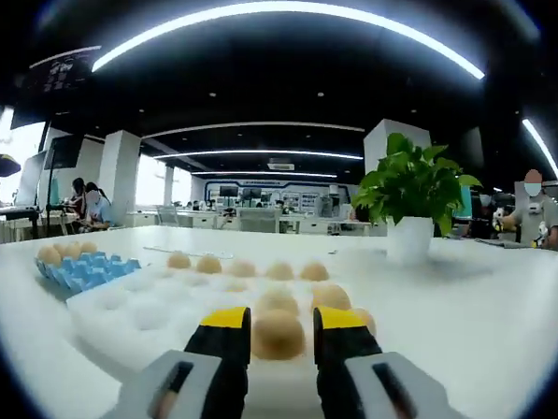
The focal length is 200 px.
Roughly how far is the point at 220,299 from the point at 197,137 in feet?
16.398

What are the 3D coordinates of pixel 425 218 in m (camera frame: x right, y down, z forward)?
(0.374, 0.019, 0.402)

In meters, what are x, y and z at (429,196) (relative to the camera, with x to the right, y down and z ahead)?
(0.376, -0.036, 0.388)

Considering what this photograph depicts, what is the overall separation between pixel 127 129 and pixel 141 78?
1952 millimetres

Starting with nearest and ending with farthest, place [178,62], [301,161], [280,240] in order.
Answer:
[280,240], [178,62], [301,161]

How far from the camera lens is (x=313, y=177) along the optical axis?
17.608ft

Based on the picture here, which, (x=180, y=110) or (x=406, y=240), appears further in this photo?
(x=180, y=110)

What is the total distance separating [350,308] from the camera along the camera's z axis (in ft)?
0.521

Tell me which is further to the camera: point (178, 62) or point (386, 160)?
point (178, 62)

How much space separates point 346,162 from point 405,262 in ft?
16.683

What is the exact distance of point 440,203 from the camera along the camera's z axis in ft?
1.234

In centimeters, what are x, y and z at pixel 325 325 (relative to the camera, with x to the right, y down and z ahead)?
(2.2, 5.5, 8.0)

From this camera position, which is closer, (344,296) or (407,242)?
(344,296)

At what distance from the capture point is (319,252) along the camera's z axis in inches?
23.70

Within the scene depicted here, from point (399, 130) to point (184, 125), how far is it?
4308 mm

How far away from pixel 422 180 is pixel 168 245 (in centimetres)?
76.2

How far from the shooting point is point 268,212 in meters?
2.099

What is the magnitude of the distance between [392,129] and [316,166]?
2.637 m

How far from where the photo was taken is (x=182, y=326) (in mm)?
128

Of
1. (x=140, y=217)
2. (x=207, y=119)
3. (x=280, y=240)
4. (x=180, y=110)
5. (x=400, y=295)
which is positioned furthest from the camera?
(x=207, y=119)

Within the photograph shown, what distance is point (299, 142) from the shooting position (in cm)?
483.2

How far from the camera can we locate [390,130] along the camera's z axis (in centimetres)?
281.4

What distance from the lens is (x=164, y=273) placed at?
0.236m
